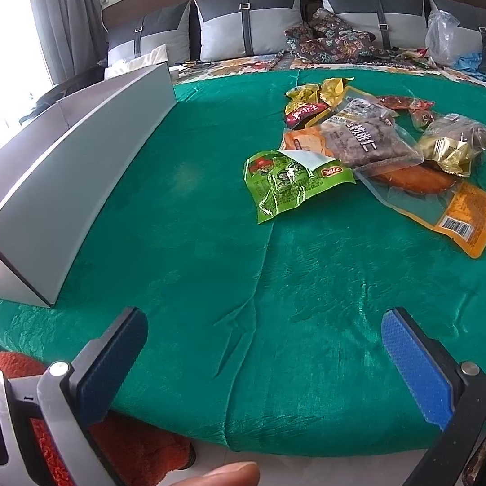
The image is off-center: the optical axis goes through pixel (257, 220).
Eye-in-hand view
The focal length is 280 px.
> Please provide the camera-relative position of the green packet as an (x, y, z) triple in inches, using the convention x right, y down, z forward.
(0.7, -1.7, 9.4)
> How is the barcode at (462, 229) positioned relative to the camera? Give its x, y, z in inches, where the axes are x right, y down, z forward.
(6.6, 0.0, 7.4)
